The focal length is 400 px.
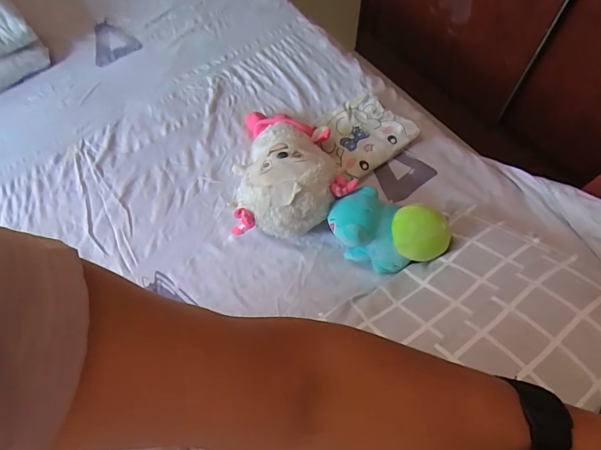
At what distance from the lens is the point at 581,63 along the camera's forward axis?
115.1 centimetres

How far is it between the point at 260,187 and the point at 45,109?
61.9cm

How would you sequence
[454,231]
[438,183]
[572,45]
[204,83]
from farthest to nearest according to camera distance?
[572,45] > [204,83] > [438,183] > [454,231]

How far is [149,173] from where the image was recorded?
91.7 cm

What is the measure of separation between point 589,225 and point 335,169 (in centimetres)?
52.8

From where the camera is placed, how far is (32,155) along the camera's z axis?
1023 mm

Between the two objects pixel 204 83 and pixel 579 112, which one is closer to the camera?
pixel 204 83

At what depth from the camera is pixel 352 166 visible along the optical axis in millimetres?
891

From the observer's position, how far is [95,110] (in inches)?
39.92

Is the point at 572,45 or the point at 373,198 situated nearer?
the point at 373,198

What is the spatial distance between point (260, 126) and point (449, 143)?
17.80 inches

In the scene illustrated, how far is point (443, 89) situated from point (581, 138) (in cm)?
53.5

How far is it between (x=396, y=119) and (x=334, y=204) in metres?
0.334

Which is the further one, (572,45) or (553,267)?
(572,45)

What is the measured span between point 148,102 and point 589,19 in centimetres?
117.2

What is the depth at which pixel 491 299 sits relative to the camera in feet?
2.067

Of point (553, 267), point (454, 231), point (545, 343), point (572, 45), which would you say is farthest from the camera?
point (572, 45)

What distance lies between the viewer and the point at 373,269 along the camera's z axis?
78.8cm

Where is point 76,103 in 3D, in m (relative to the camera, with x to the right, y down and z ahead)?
(-0.571, -0.309, 1.025)

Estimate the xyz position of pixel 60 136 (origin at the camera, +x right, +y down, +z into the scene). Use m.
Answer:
(-0.584, -0.215, 0.979)

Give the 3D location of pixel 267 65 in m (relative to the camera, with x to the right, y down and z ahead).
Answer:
(-0.089, -0.435, 1.091)

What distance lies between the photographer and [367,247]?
0.765 m

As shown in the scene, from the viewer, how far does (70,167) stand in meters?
0.998
